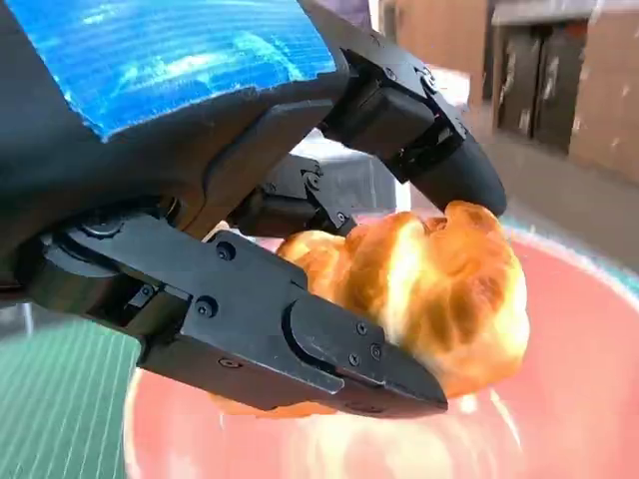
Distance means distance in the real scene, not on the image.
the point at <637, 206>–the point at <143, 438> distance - 87.8 in.
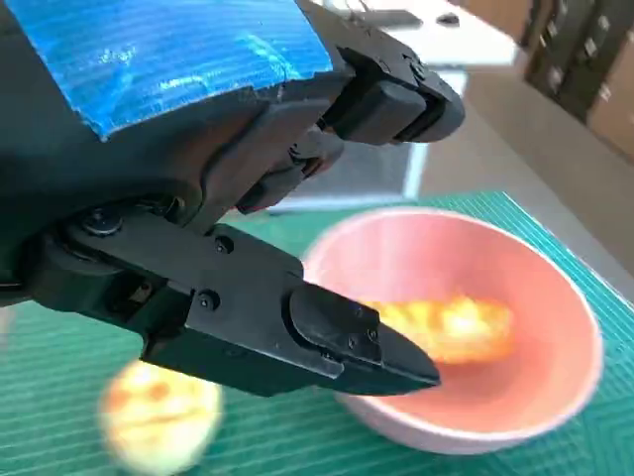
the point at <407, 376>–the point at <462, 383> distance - 9.0 in.
